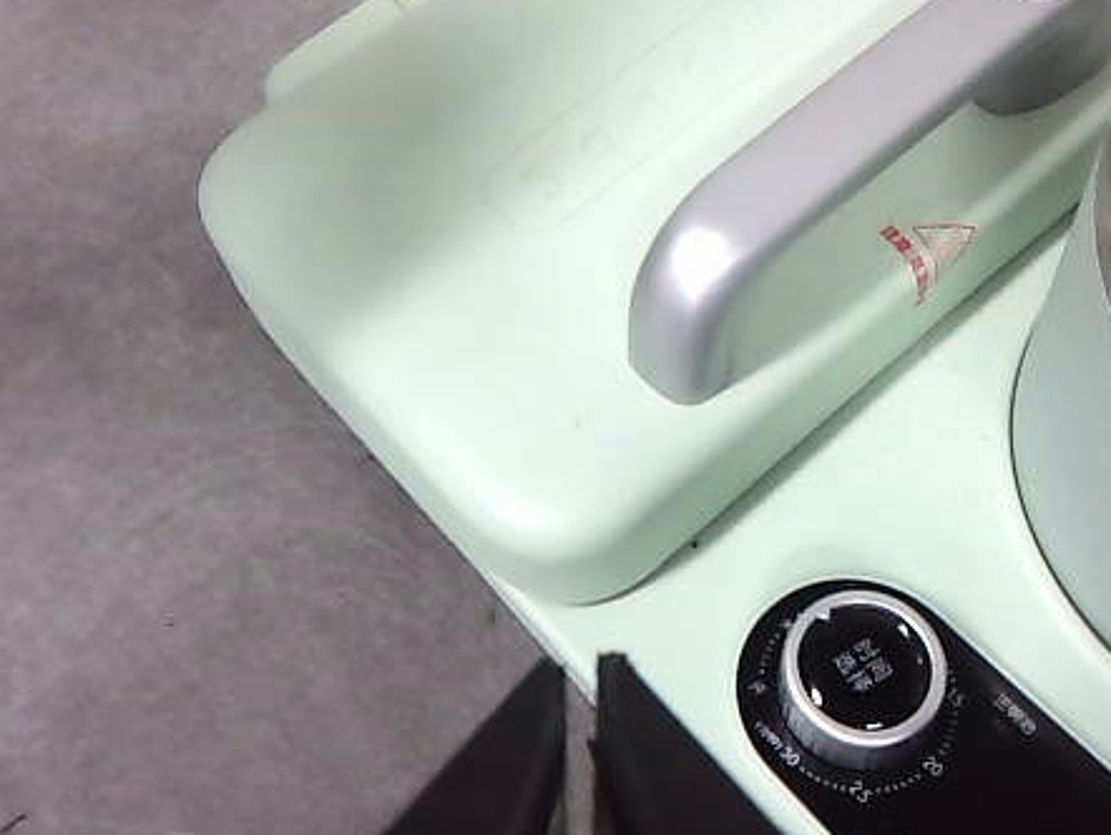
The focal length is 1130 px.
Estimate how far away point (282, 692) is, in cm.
32.4
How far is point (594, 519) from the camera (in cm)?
24.3
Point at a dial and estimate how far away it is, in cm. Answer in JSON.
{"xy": [865, 660], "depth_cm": 23.1}
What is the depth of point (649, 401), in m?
0.25
